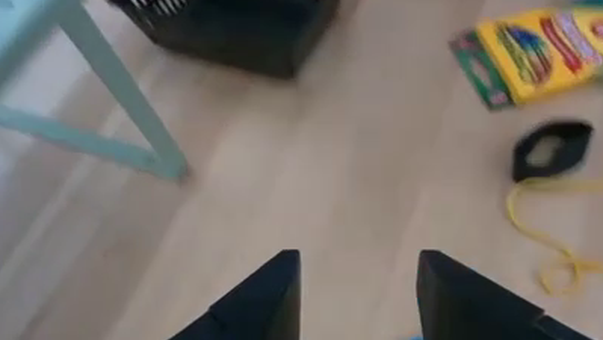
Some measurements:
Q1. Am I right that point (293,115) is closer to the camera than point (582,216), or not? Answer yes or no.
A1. no

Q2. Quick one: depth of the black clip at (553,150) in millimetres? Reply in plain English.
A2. Roughly 290 mm from the viewpoint.

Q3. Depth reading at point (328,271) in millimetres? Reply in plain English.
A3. 286 mm.

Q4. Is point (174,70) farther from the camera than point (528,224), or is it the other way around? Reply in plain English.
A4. That would be point (174,70).

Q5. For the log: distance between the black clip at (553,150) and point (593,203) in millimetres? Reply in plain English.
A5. ~39 mm

